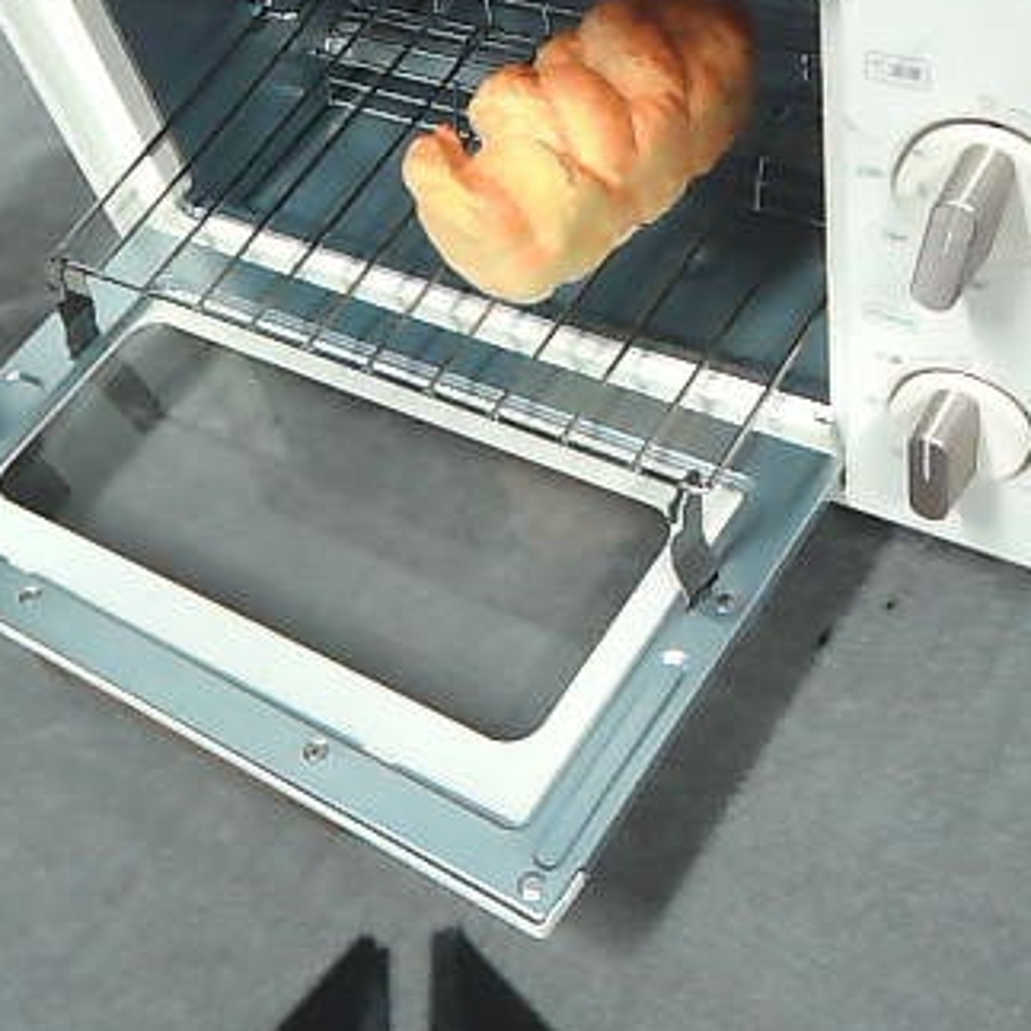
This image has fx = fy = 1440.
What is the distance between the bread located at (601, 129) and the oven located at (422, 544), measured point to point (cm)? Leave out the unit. 15.3
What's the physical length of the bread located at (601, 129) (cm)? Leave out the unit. 10.9
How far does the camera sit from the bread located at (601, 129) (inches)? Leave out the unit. 15.5
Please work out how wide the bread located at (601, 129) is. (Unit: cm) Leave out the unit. 5.5
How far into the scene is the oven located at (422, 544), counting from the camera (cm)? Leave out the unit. 49.2
